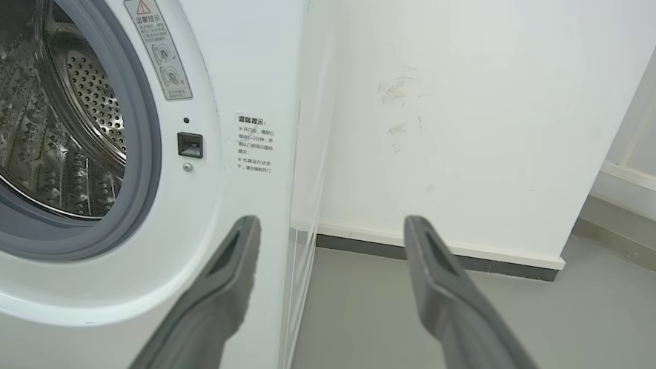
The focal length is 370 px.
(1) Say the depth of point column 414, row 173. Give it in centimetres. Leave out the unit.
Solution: 94.1
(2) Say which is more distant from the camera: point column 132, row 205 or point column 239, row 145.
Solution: point column 132, row 205
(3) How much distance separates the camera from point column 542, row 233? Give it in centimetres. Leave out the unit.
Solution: 95.4
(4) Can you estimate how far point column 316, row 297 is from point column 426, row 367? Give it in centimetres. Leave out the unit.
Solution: 28.9
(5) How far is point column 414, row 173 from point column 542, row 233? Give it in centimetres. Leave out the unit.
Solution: 38.1
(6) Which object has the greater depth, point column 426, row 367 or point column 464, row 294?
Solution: point column 426, row 367
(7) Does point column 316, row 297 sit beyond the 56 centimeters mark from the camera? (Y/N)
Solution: Y
